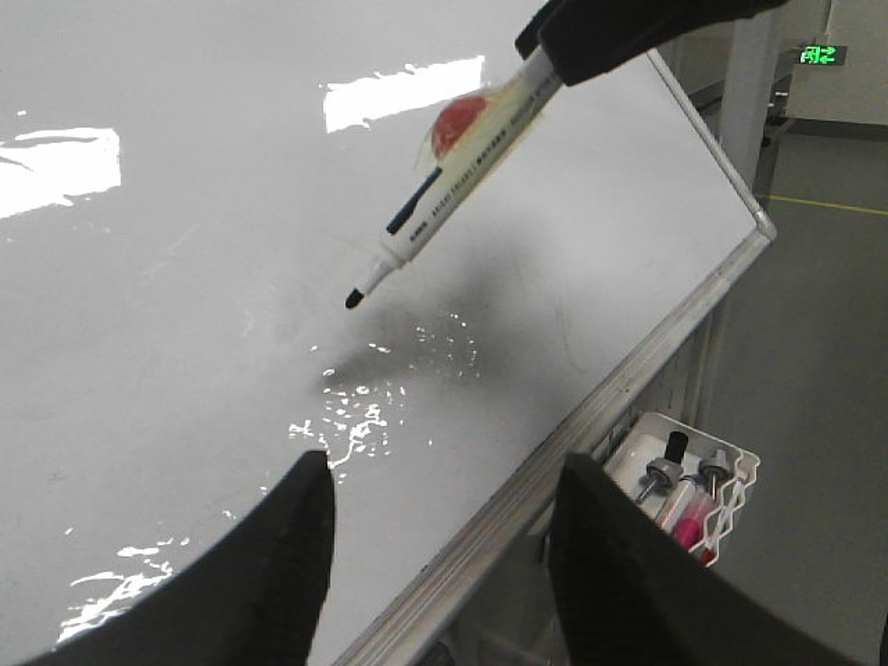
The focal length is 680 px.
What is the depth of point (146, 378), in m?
0.222
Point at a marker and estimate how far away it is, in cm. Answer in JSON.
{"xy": [519, 100], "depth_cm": 23.2}
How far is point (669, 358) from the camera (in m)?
0.430
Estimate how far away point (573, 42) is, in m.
0.224
